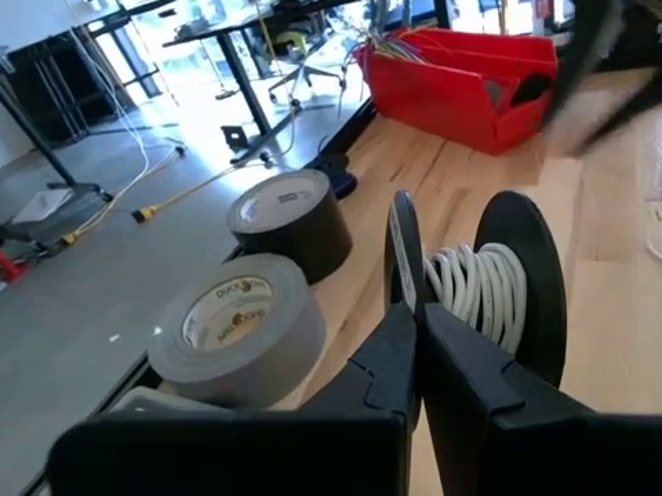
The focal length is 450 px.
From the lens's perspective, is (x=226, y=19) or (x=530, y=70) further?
(x=226, y=19)

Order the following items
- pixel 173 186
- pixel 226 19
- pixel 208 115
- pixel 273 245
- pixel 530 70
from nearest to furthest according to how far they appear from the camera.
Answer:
pixel 273 245, pixel 530 70, pixel 226 19, pixel 173 186, pixel 208 115

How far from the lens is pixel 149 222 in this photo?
2.680 metres

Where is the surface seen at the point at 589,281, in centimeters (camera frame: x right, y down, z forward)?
(20.1, 2.6, 32.9)

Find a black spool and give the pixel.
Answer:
(544,287)

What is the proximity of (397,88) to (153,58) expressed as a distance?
403.9cm

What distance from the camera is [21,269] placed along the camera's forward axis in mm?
2741

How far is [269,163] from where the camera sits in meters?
2.814

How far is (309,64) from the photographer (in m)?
3.471

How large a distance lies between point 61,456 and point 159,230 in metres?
2.684

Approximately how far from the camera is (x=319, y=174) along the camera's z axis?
0.450 meters

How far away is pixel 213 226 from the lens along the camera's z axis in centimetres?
239.5

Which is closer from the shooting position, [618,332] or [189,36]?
[618,332]

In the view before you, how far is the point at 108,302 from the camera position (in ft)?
6.984

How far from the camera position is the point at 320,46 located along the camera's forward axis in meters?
3.382

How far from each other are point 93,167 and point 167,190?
48.60 inches

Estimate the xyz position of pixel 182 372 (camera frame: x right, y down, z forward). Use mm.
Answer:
(-106, 90, 331)

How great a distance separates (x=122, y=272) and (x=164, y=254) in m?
0.227
